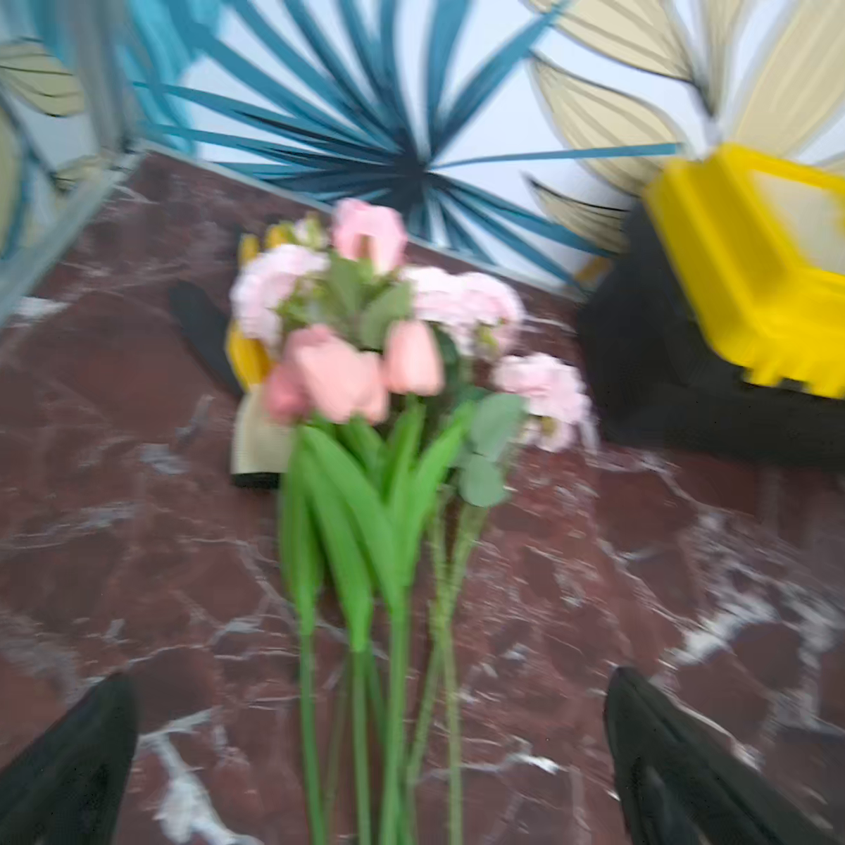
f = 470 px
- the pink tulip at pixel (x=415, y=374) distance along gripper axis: 206 mm.
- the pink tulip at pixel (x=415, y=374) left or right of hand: Right.
